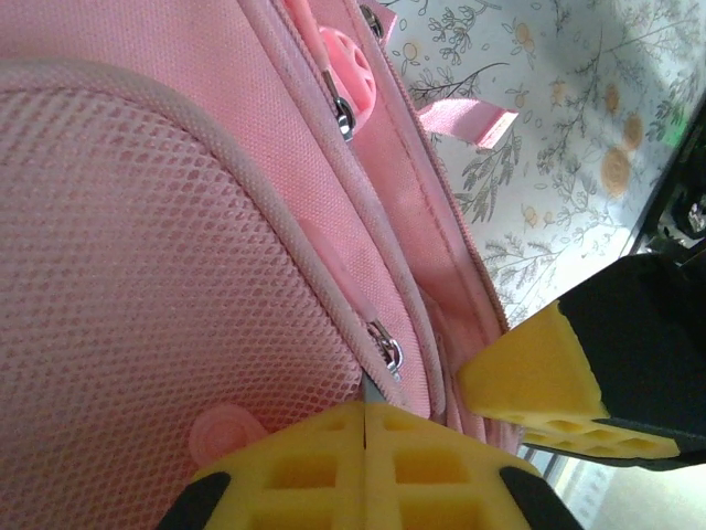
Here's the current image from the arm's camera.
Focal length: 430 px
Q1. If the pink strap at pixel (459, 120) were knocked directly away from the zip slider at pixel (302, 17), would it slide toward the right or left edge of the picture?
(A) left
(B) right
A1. B

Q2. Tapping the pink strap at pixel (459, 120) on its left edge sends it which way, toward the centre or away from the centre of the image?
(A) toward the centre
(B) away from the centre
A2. B

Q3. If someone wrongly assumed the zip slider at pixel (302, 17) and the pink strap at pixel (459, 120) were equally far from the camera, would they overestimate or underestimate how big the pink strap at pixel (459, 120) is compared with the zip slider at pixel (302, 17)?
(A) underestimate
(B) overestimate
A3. A

